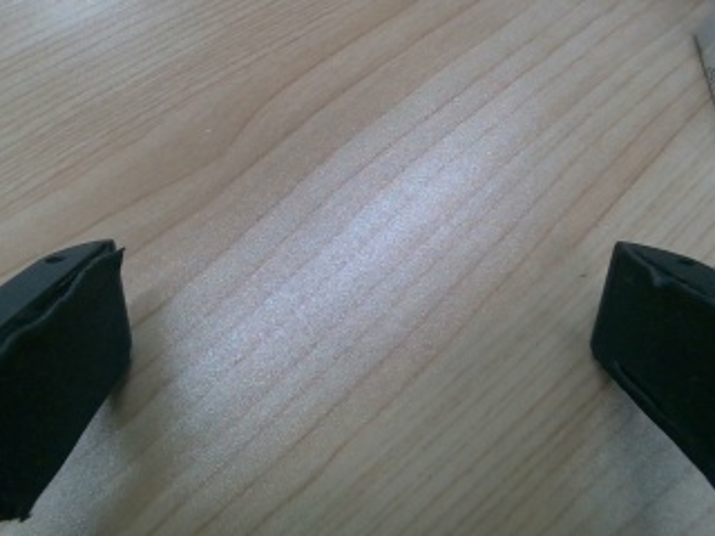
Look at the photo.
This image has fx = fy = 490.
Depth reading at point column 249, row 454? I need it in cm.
~8.9 cm
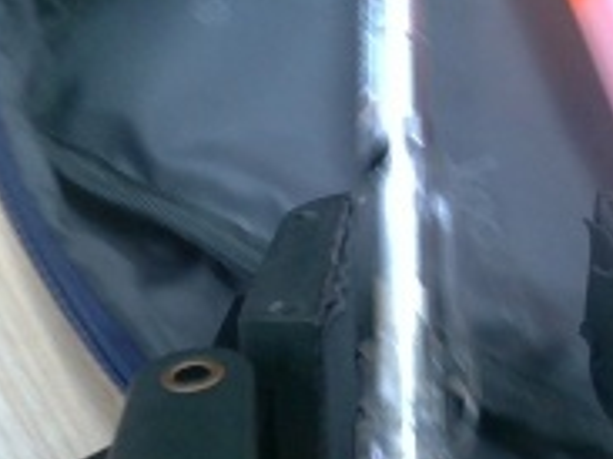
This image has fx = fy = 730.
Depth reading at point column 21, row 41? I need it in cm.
~12.7 cm
